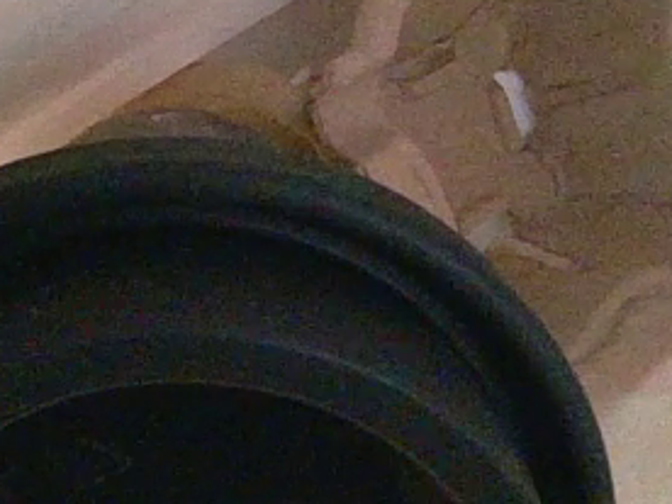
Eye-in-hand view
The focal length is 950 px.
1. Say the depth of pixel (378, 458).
It's 0.077 m away.
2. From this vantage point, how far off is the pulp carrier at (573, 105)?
0.215 m.
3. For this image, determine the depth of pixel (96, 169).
The camera is 0.078 m from pixel (96, 169).
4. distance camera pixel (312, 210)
It's roughly 0.081 m from the lens.
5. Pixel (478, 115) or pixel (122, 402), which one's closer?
That would be pixel (122, 402).
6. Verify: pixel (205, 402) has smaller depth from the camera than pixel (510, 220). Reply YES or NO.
YES.
